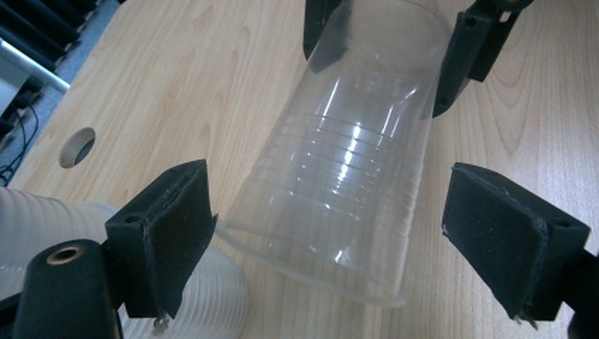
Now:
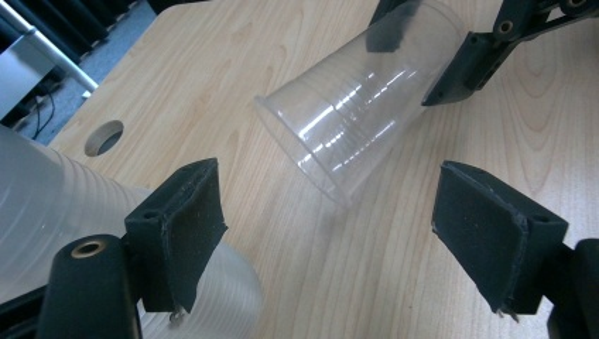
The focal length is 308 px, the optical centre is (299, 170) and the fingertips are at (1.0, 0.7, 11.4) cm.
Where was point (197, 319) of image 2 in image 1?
[181, 323]
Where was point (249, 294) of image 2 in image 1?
[234, 290]
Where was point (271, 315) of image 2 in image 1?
[258, 308]
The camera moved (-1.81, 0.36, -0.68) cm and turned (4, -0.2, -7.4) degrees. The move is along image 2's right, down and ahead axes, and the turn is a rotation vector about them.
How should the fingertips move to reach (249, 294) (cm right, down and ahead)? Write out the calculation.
Same point in image 1: (234, 290)
Lens distortion: small
Without the rotation = (234, 290) rotated by (-4, 0.2, 7.4) degrees = (216, 306)
Disparity in x = 216 - 249 = -33 px
Pixels from centre = 216 - 299 = -83 px
Depth = (focal length * move right - pixels from centre * move ahead) / disparity = (308 * (-1.81) - (-83) * (-0.68)) / (-33) = (-557.48 - 56.44) / (-33) = -613.92 / (-33) = 18.6 cm
Right of the camera = (x - centre x) * depth / focal length = (249 - 299) * 18.6 / 308 = -3.0 cm
Down from the camera = (y - centre y) * depth / focal length = (294 - 170) * 18.6 / 308 = 7.5 cm
From the fingertips = (right, down, depth) - fingertips = (-3.0, 7.5, 18.6) - (1.0, 0.7, 11.4) = (-4.0, 6.8, 7.2) cm
Between the fingers? no
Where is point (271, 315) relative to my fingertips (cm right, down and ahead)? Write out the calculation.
Same point in image 1: (258, 308)
Lens distortion: small
Without the rotation = (258, 308) rotated by (-4, 0.2, 7.4) degrees = (238, 328)
Disparity in x = 238 - 271 = -33 px
Pixels from centre = 238 - 299 = -61 px
Depth = (focal length * move right - pixels from centre * move ahead) / disparity = (308 * (-1.81) - (-61) * (-0.68)) / (-33) = (-557.48 - 41.48) / (-33) = -598.96 / (-33) = 18.2 cm
Right of the camera = (x - centre x) * depth / focal length = (271 - 299) * 18.2 / 308 = -1.7 cm
Down from the camera = (y - centre y) * depth / focal length = (315 - 170) * 18.2 / 308 = 8.6 cm
From the fingertips = (right, down, depth) - fingertips = (-1.7, 8.6, 18.2) - (1.0, 0.7, 11.4) = (-2.7, 7.9, 6.8) cm
Between the fingers? no
